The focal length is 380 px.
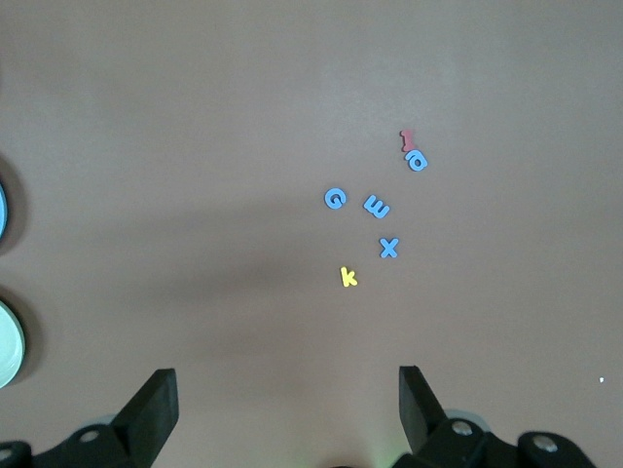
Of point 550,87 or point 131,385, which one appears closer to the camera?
point 550,87

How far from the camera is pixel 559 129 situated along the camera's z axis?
0.569 m

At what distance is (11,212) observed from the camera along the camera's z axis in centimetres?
60.2

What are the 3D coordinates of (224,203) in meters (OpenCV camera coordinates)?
(-0.141, -0.051, 0.597)

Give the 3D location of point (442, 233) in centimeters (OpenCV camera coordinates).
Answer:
(20.7, -0.3, 60.5)

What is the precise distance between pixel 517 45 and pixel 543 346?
49.2 cm

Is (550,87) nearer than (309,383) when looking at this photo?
Yes

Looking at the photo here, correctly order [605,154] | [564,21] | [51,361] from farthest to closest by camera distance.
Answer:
[51,361] → [605,154] → [564,21]

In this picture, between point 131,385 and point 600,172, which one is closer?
point 600,172

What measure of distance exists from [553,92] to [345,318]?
0.475m

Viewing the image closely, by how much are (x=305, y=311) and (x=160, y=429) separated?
0.506 m

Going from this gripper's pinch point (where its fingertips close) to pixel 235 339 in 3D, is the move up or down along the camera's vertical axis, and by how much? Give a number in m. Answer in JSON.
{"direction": "down", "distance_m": 0.119}

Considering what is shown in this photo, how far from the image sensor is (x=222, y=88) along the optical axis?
1.838ft

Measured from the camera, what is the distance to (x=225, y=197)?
59.5cm

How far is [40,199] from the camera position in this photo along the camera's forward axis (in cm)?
59.7

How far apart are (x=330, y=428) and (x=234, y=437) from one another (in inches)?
7.03

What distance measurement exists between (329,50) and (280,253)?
12.49 inches

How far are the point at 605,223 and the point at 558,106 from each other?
20.6 centimetres

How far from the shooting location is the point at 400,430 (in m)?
0.685

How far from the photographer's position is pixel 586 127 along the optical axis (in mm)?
569

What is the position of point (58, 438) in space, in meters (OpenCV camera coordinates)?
(-0.472, 0.375, 0.692)

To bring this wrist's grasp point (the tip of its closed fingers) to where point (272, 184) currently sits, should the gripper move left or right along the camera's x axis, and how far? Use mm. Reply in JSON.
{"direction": "left", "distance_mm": 54}

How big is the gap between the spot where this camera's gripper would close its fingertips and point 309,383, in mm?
540

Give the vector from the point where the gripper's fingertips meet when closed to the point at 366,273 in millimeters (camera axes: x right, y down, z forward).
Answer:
(98, 3, 456)

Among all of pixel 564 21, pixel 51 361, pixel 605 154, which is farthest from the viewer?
pixel 51 361

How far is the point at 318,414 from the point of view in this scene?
2.226ft

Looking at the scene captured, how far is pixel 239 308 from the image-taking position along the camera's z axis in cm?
63.5
